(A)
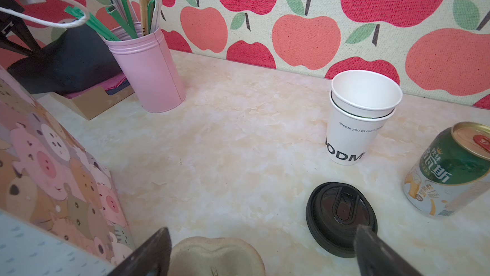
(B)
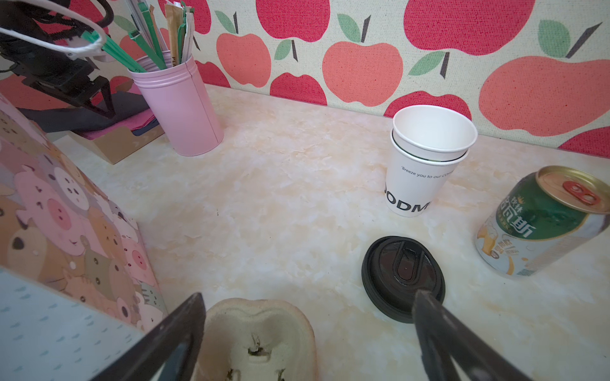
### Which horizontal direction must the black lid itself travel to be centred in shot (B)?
left

